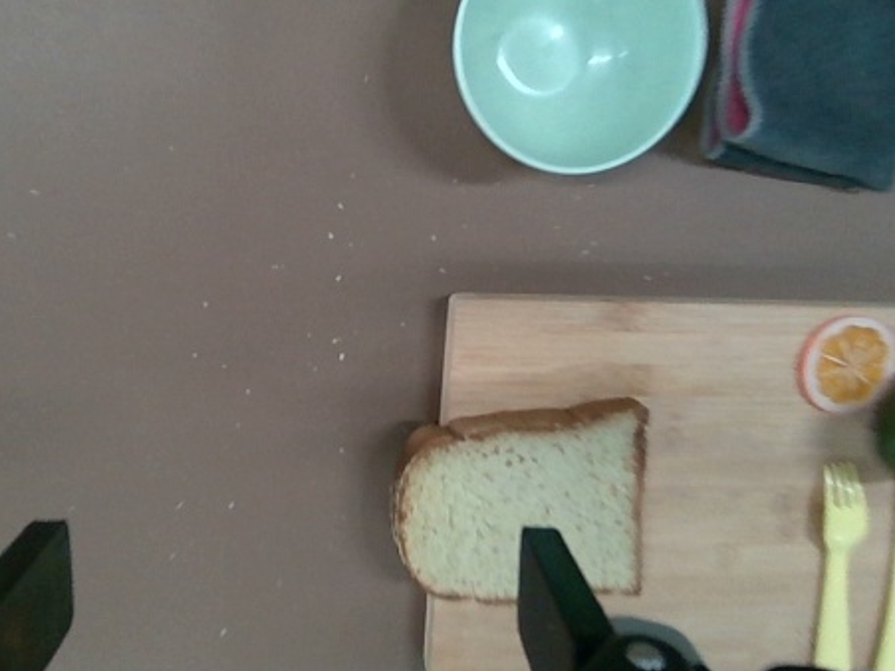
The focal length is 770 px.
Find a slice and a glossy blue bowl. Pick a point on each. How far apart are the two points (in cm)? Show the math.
Slice: pixel (481, 479), depth: about 41.9 cm
Glossy blue bowl: pixel (578, 32), depth: about 39.3 cm
Offset across the image: about 24.1 cm
Depth offset = 41.9 - 39.3 = 2.6 cm
Straight-line distance = sqrt(offset across the image^2 + depth offset^2) = sqrt(24.1^2 + 2.6^2) = 24.2 cm
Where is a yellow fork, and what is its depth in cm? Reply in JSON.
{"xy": [844, 491], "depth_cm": 45.1}
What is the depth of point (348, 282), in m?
0.43
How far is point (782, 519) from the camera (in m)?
0.46
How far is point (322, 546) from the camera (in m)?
0.46
